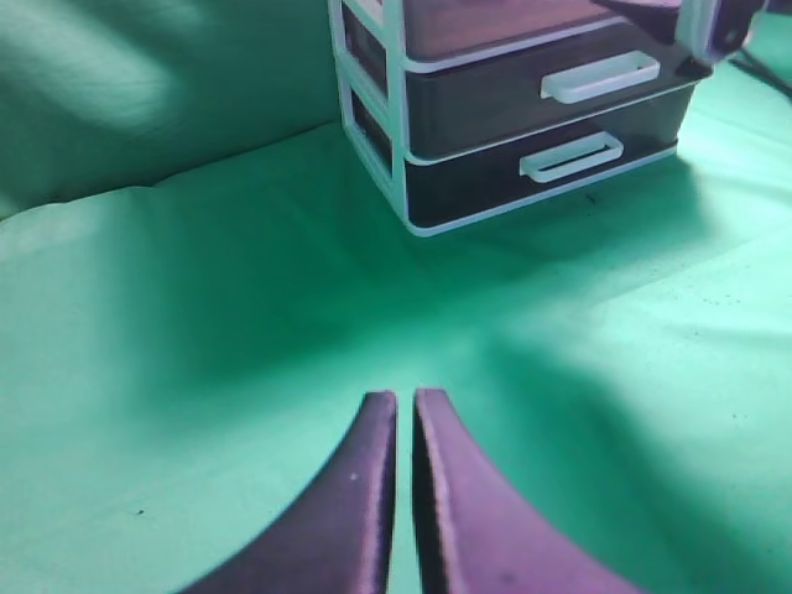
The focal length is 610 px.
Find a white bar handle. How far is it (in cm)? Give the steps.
Position in the image: (584, 154)
Edges: (521, 174), (619, 142)
Span in the image = sqrt((619 - 521)^2 + (174 - 142)^2) = 103 px
Actual span: about 10.7 cm
Depth = focal length * actual span / span in the image = 610 * 10.7 / 103 = 63.4 cm
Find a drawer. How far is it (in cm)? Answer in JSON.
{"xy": [472, 185], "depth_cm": 60.8}
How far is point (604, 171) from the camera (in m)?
0.675
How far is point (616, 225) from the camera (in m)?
0.633
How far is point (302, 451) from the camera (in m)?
0.478
